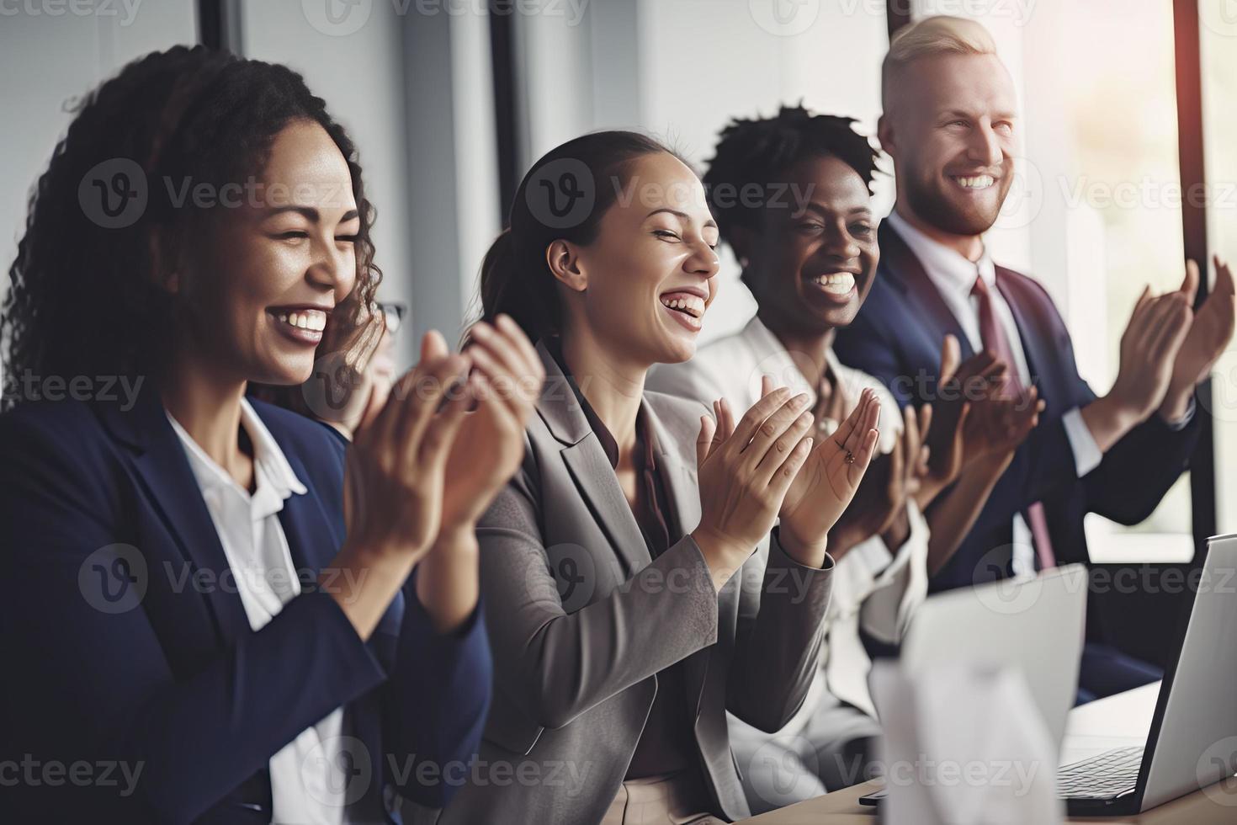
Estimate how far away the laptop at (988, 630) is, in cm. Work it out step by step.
Edges: (1055, 568), (1055, 754)
Actual size ≈ 13.4 cm
Size in the image = 754 - 568 = 186 px
Focal length ≈ 3270 px
Depth = focal length * actual size / size in the image = 3270 * 13.4 / 186 = 235.6 cm
